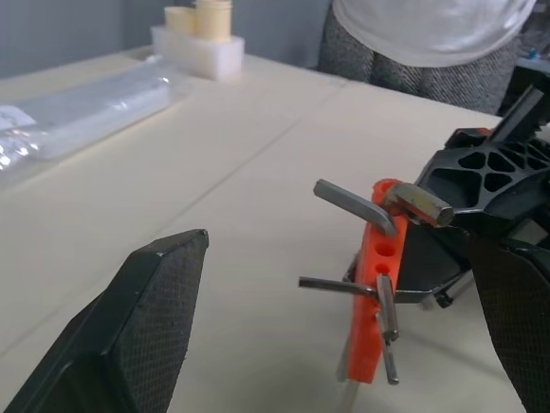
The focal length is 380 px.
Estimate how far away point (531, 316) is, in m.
0.07
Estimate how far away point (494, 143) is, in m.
0.12
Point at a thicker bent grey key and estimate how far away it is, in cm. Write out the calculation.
Position in the image: (355, 200)
Endpoints: (315, 183), (395, 227)
Apparent span = √((395 - 315)² + (227 - 183)²) = 91 px
Real span ≈ 2.4 cm
Distance from the camera = focal length · real span / apparent span = 380 · 2.4 / 91 = 10.0 cm
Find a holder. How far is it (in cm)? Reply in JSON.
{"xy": [378, 308], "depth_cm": 9.5}
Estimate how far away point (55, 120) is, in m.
0.35
